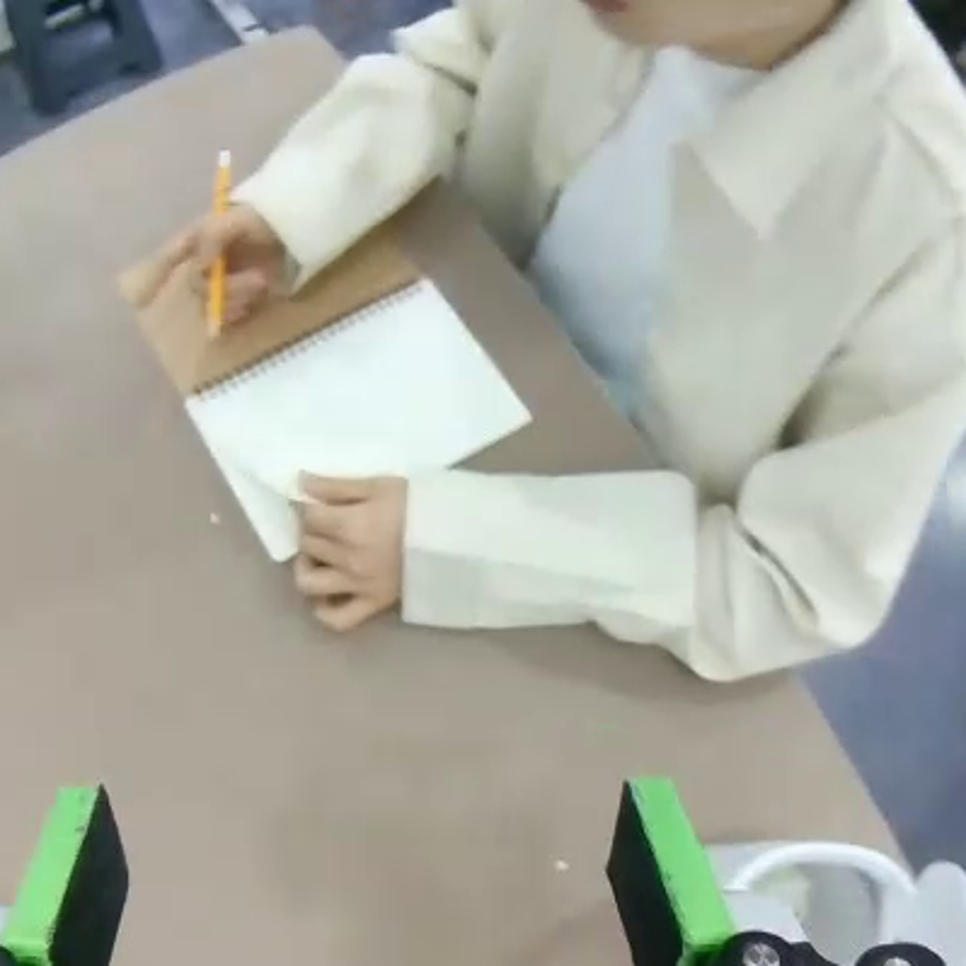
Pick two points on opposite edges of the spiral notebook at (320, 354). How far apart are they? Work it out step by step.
Real size ≈ 20.8 cm
Edge pixels: (196, 424), (437, 289)
Apparent size = √((437 − 196)² + (424 − 289)²) = 276 px
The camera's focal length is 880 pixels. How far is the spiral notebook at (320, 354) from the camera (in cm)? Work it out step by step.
Distance from the camera = focal length × real size ÷ apparent size = 880 × 20.8 ÷ 276 = 66.3 cm
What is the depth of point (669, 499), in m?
0.552
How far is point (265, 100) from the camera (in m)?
0.695
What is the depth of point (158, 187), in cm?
66.3
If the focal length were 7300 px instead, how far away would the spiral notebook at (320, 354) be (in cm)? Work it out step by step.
Distance from the camera = focal length × real size ÷ apparent size = 7300 × 20.8 ÷ 276 = 550.1 cm
